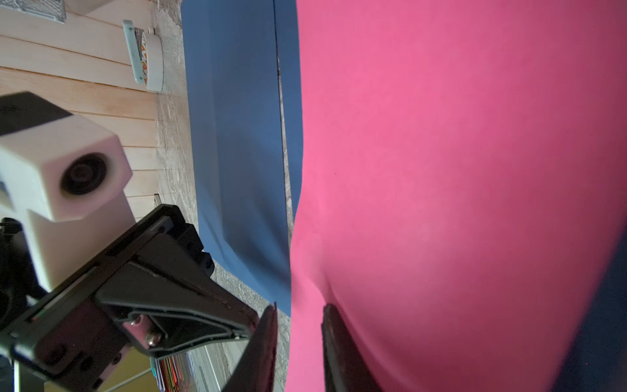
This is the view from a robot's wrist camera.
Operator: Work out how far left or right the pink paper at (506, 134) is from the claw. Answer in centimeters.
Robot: Something like 4.4 centimeters right.
